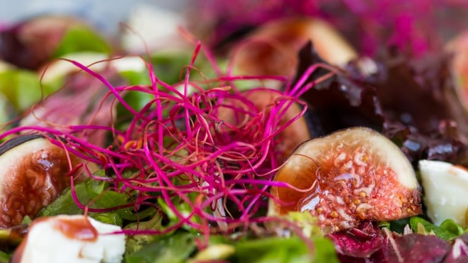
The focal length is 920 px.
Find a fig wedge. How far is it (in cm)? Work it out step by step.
Position in the image: (347, 180)
Opposite edges: (275, 180), (417, 180)
Size in pixels = 417 - 275 = 142 px
True size ≈ 4.0 cm
Depth = focal length × true size / size in pixels = 920 × 4.0 / 142 = 25.9 cm
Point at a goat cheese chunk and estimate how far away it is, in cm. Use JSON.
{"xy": [65, 251], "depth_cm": 22.6}
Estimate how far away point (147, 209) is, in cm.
25.3
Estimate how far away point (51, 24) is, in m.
0.367
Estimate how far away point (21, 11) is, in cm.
37.5
